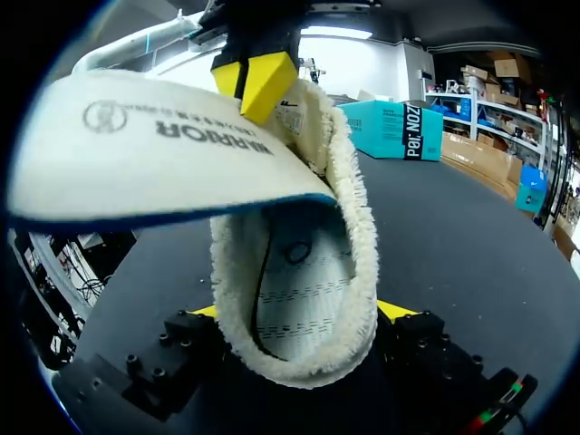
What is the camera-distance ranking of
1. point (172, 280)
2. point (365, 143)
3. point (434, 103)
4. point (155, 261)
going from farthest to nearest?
point (434, 103), point (365, 143), point (155, 261), point (172, 280)

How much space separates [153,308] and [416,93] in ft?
15.60

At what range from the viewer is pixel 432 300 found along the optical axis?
10.5 cm

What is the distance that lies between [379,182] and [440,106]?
3914 mm

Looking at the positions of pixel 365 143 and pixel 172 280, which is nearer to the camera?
pixel 172 280

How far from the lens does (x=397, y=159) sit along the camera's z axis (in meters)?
0.42

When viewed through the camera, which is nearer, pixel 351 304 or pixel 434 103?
pixel 351 304

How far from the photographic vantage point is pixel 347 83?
2.69 m

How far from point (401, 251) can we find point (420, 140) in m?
0.42

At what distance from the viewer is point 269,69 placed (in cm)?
7.3

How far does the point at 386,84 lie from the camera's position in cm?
270.5

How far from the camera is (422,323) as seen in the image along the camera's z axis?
0.06 metres

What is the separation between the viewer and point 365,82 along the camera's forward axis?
267.8cm

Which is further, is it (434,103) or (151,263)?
(434,103)

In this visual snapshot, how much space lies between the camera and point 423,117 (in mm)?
354

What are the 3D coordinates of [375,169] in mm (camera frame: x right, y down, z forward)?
(144, -118, 338)

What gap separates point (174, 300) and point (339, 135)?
0.17m

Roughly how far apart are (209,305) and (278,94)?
14.6cm

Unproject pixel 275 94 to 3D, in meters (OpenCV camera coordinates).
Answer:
(-0.015, -0.077, 0.087)

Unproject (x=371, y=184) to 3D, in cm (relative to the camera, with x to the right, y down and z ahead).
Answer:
(10.7, -7.1, 27.5)

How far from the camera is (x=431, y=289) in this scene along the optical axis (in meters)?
0.11

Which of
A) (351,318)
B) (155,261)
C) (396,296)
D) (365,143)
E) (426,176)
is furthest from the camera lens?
(365,143)

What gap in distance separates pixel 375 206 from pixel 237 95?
0.619ft
